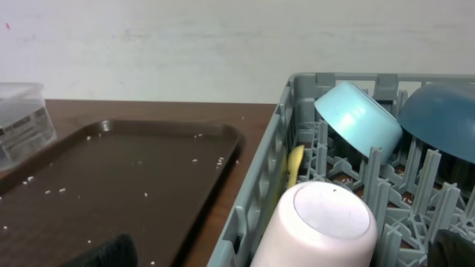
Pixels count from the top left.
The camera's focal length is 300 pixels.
the bowl at column 364, row 123 major axis length (cm): 10.3
the bowl at column 364, row 123_width (cm): 5.8
the bowl at column 364, row 123 to the brown tray at column 47, row 224 straight line (cm): 38.2
camera range to the bowl at column 364, row 123 (cm): 33.0
